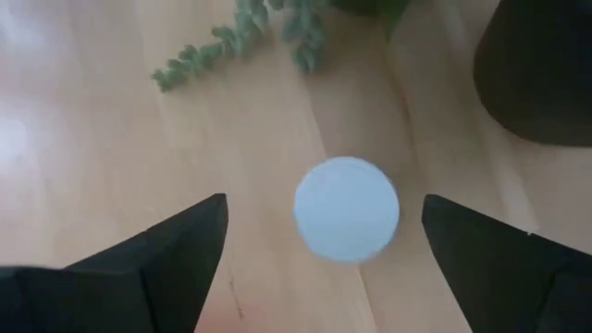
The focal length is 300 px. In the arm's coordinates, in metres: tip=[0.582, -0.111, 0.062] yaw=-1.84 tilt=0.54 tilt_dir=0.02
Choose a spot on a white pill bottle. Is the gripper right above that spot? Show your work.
White pill bottle: pixel (347, 208)
Going straight down, the gripper lands at: (324, 217)
Gap right in the image ≈ 0.008 m
Gap up in the image ≈ 0.003 m
Image right, in the arm's axes = (cos(yaw), sin(yaw)) = (cos(-1.84), sin(-1.84)) = (-0.266, -0.964)
Image up, in the arm's axes = (-sin(yaw), cos(yaw)) = (0.964, -0.266)
Move = gap right × image right + gap up × image up = 0.008 × (-0.266, -0.964) + 0.003 × (0.964, -0.266) = (0.001, -0.009) m
New position = tip + move = (0.582, -0.111) + (0.001, -0.009) = (0.583, -0.120) m
Distance to move = √(0.001² + (-0.009)²) = 0.009 m
Lined up (within 0.02 m)? 0.009 < 0.02, so yes
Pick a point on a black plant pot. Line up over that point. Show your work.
Black plant pot: pixel (542, 64)
Going straight down, the gripper lands at: (324, 217)
Gap right in the image ≈ 0.078 m
Gap up in the image ≈ 0.054 m
Image right, in the arm's axes = (cos(yaw), sin(yaw)) = (cos(-1.84), sin(-1.84)) = (-0.266, -0.964)
Image up, in the arm's axes = (-sin(yaw), cos(yaw)) = (0.964, -0.266)
Move = gap right × image right + gap up × image up = 0.078 × (-0.266, -0.964) + 0.054 × (0.964, -0.266) = (0.031, -0.090) m
New position = tip + move = (0.582, -0.111) + (0.031, -0.090) = (0.613, -0.201) m
Distance to move = √(0.031² + (-0.090)²) = 0.095 m
Lined up already (within 0.02 m)? 0.095 ≥ 0.02, so no
